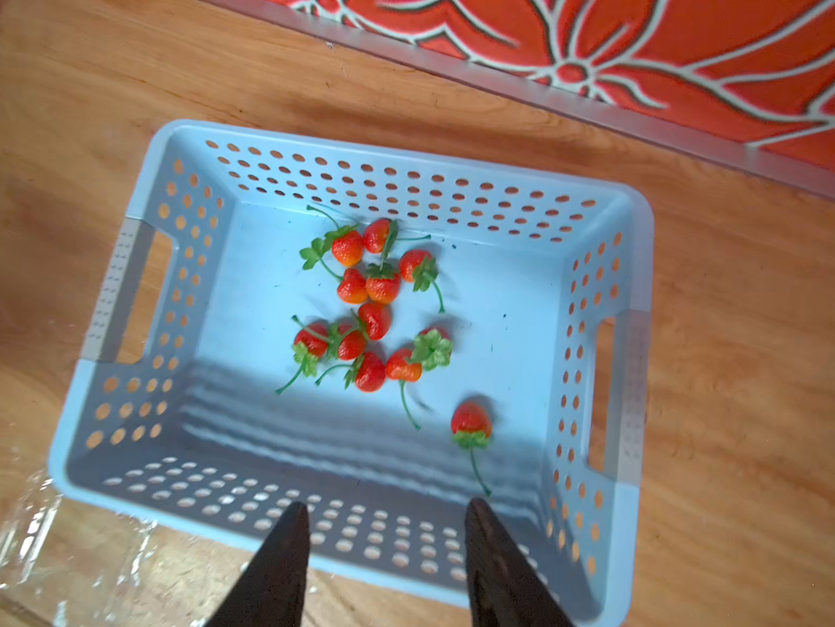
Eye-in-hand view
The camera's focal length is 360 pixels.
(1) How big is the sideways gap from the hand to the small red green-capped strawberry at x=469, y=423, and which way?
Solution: 5.3 centimeters right
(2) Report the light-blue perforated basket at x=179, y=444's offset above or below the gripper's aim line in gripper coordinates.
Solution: 11.2 centimeters down
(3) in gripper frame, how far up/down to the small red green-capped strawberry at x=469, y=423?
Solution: 8.3 centimeters down
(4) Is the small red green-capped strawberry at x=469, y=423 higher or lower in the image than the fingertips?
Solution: higher
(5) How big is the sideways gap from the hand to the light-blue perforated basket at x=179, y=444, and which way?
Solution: 15.9 centimeters left
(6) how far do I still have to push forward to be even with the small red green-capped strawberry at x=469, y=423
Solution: 12.8 centimeters
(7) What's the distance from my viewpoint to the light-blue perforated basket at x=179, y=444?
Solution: 26.9 centimeters
